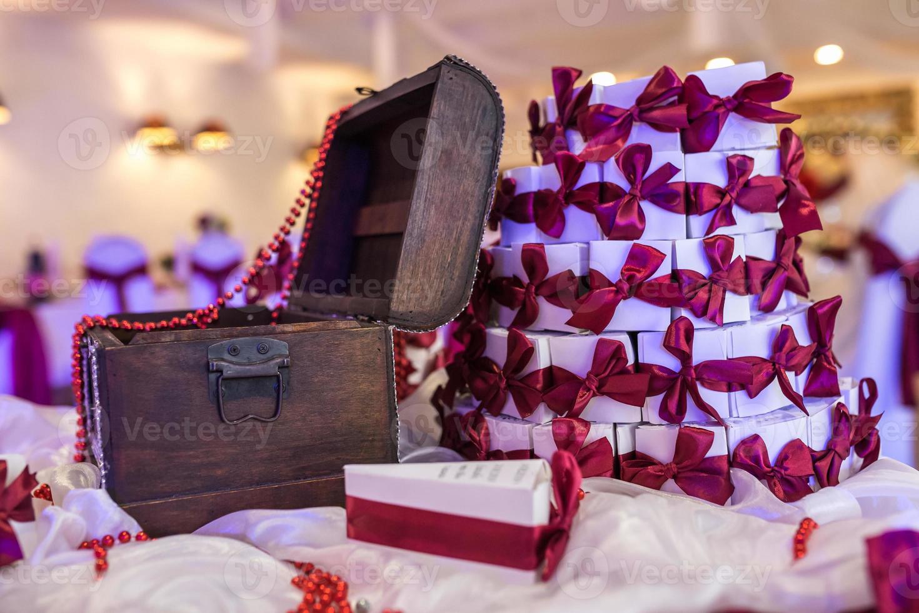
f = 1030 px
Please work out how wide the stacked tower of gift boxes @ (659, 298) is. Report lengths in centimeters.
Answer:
26.9
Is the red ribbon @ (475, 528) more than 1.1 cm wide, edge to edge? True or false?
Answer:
true
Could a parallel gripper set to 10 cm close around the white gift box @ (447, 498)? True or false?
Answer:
true
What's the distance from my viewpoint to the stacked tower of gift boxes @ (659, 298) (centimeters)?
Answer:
64.8
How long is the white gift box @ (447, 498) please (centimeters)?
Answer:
10.7
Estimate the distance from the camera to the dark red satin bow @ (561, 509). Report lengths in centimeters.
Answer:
55.9
